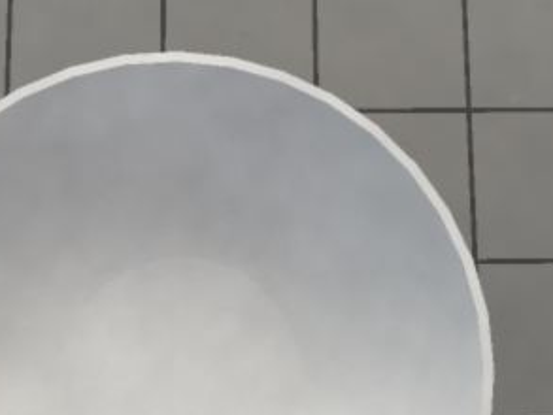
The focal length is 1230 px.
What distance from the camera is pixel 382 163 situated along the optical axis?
376 mm

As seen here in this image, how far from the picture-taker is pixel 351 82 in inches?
17.11

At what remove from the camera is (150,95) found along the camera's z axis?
387 millimetres

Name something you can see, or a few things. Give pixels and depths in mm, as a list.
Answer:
- bowl [180, 363]: 413 mm

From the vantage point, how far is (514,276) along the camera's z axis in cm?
42.3

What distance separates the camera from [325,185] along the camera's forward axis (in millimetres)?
399

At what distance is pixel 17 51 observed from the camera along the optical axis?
43.6cm
